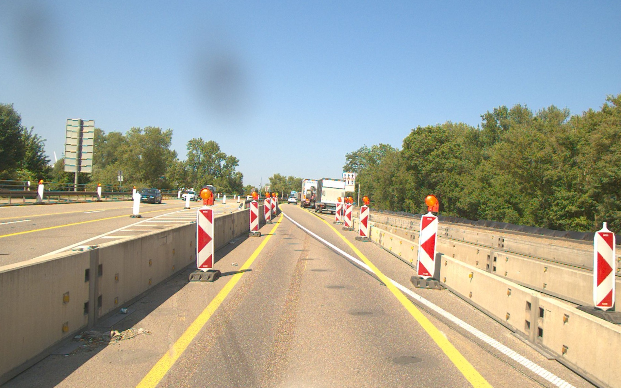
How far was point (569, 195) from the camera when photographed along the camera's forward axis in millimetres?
34626

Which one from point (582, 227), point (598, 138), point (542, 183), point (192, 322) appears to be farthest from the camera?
point (542, 183)

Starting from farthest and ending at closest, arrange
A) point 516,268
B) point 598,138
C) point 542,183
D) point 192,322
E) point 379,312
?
1. point 542,183
2. point 598,138
3. point 516,268
4. point 379,312
5. point 192,322

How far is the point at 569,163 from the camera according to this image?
34.8 meters

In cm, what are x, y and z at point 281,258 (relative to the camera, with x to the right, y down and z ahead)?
(-67, 144, 1289)

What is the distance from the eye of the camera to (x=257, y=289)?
879 cm

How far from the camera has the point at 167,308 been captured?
7.34 metres

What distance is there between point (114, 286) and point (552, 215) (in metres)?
34.3

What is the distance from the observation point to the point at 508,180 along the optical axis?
48.1 metres

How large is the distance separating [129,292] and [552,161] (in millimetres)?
33892

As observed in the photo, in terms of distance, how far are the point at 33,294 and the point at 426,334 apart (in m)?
3.94

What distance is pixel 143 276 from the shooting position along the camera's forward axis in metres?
7.95

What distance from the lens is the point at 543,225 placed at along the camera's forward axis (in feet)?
125

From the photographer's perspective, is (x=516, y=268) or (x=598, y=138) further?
(x=598, y=138)

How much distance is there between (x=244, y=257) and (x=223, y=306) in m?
5.75

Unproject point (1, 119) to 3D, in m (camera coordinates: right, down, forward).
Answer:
(-21.90, -4.99, 39.40)

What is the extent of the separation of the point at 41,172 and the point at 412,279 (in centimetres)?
5242

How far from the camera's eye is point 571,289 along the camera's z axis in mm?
9080

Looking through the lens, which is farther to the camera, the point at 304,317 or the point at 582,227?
the point at 582,227

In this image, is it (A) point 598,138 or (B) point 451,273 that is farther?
(A) point 598,138

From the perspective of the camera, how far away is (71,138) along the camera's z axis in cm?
5691

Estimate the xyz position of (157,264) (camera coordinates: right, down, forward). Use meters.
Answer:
(-2.40, 1.06, 8.66)

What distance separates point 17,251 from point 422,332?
10.4m
